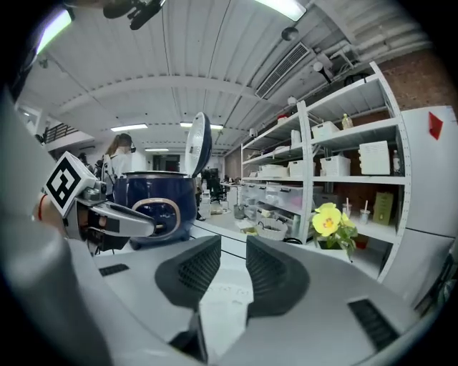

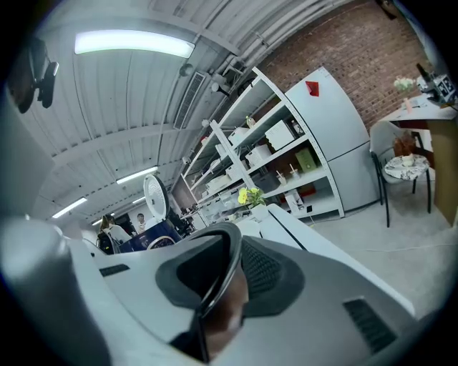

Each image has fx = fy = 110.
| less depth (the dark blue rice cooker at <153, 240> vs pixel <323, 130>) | the dark blue rice cooker at <153, 240> |
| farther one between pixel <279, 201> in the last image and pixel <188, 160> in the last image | pixel <188, 160> in the last image |
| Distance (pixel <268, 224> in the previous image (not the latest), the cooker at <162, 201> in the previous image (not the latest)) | 5.1 feet |
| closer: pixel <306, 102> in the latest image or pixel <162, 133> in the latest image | pixel <306, 102> in the latest image |
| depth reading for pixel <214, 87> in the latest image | 4.4 feet |
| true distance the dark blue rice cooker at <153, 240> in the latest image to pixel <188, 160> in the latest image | 8.7 feet |
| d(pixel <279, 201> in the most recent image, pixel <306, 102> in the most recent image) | 5.3 feet |
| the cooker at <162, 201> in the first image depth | 0.8 feet |
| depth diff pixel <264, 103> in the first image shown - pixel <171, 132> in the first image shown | -4.7 feet |
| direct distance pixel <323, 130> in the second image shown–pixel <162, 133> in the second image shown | 8.8 feet |
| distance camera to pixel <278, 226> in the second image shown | 1.1 feet |
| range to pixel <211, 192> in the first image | 13.9 feet |
